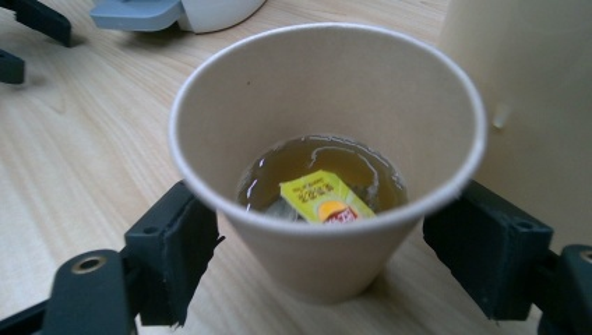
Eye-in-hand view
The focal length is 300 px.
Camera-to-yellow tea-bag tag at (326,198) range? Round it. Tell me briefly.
About 3 inches.
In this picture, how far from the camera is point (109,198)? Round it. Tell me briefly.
About 6 inches from the camera.
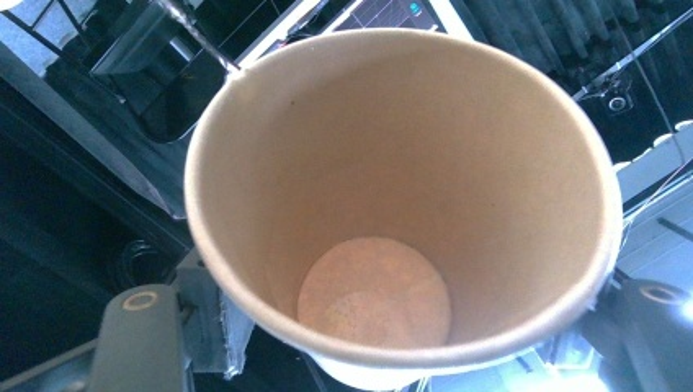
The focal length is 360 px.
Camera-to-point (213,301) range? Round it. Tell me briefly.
About 3 inches.
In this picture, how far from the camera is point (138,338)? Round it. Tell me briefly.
About 2 inches from the camera.
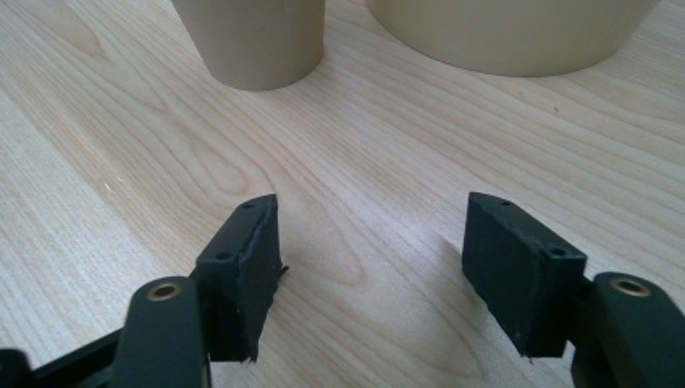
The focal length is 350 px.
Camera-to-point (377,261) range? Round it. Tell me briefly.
About 4 inches.
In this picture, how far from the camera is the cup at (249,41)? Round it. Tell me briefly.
About 5 inches from the camera.
